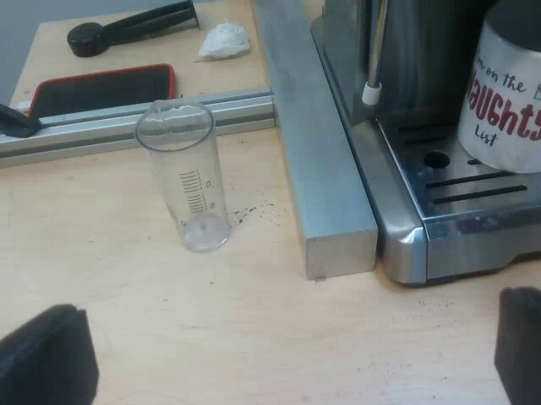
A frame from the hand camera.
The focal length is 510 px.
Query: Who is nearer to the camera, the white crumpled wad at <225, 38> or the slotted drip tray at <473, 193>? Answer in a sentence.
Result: Of the two, the white crumpled wad at <225, 38> and the slotted drip tray at <473, 193>, the one nearest the camera is the slotted drip tray.
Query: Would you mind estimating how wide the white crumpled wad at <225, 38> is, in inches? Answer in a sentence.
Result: Measured across, the white crumpled wad at <225, 38> comes to 2.0 in.
